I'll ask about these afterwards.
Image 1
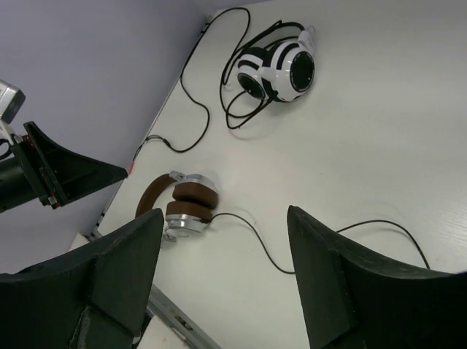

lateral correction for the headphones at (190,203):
Left.
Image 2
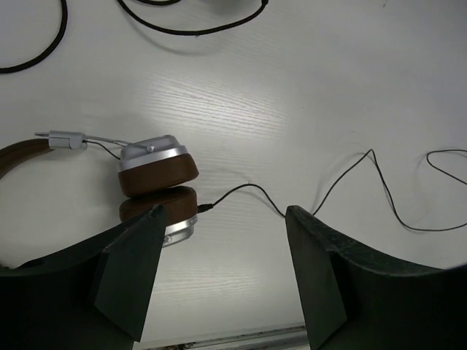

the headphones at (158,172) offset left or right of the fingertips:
0.06 m to the left.
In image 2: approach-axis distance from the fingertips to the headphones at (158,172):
0.08 m.
